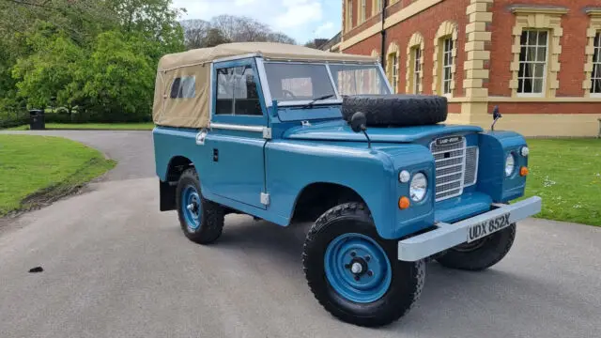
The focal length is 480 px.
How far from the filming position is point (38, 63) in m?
33.8

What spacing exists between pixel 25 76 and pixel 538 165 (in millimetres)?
34776

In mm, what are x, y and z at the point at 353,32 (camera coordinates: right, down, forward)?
(3552, -9148, 32094)

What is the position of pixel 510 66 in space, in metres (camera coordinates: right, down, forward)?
(7.48, -3.66, 17.08)

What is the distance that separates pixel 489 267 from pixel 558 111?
589 inches

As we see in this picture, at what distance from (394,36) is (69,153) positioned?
1670 centimetres

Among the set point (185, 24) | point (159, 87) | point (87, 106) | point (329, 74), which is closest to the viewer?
point (329, 74)

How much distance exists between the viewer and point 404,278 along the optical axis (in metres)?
3.48

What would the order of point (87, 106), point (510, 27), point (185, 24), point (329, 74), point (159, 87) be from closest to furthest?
point (329, 74)
point (159, 87)
point (510, 27)
point (87, 106)
point (185, 24)

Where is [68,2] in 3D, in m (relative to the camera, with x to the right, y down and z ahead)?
(-6.90, -4.95, 14.23)

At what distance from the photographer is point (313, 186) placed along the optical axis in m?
4.13

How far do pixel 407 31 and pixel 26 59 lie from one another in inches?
1071

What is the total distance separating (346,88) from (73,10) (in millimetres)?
12200

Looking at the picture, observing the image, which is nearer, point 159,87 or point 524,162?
point 524,162

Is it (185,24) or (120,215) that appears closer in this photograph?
(120,215)

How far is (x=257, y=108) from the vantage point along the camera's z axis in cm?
475

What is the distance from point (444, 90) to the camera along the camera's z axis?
19766 mm

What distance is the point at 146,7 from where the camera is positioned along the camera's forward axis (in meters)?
40.7

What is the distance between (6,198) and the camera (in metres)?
8.55

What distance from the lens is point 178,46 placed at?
4209 centimetres

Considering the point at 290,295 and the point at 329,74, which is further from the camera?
the point at 329,74

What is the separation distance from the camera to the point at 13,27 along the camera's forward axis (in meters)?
13.9

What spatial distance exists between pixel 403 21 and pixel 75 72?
2331 cm
